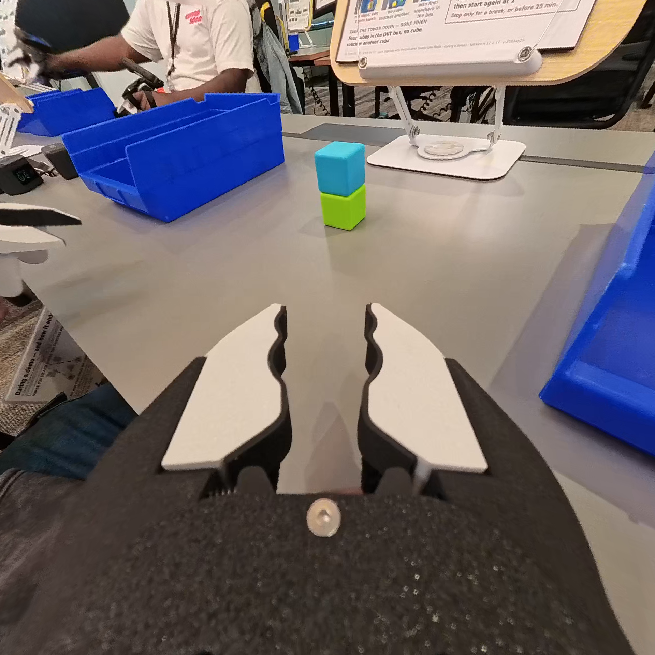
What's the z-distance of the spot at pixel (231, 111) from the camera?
about 16.0 inches
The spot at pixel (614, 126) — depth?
about 90.9 inches
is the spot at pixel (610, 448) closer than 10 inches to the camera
yes
